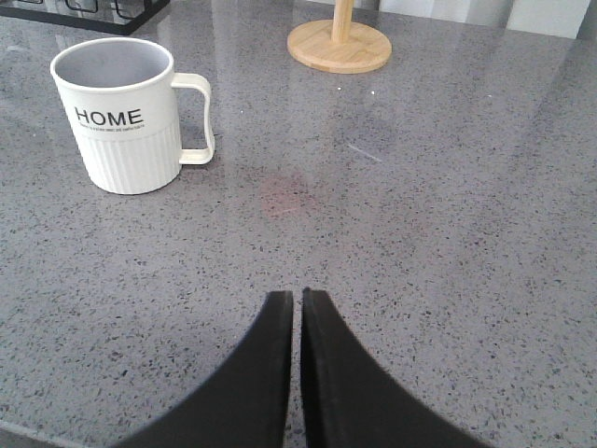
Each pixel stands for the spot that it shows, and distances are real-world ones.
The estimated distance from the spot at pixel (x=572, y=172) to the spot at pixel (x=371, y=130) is 18.9 centimeters.
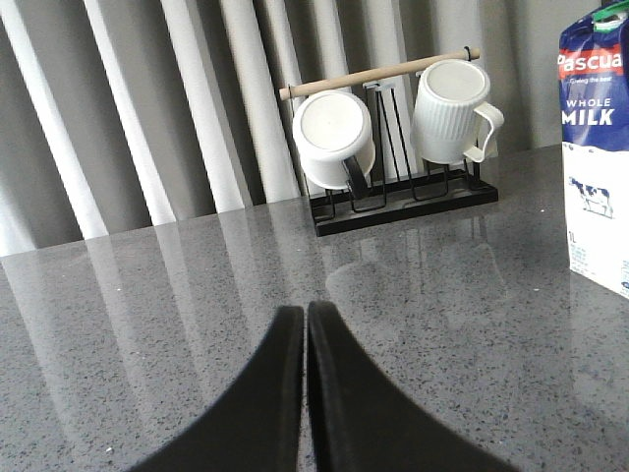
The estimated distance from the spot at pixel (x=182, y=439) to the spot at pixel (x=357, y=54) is 72.8 centimeters.
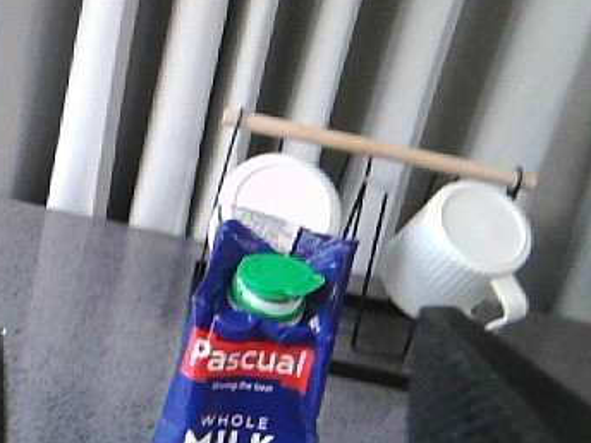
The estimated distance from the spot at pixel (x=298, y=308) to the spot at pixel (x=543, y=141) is 52.1 centimeters.
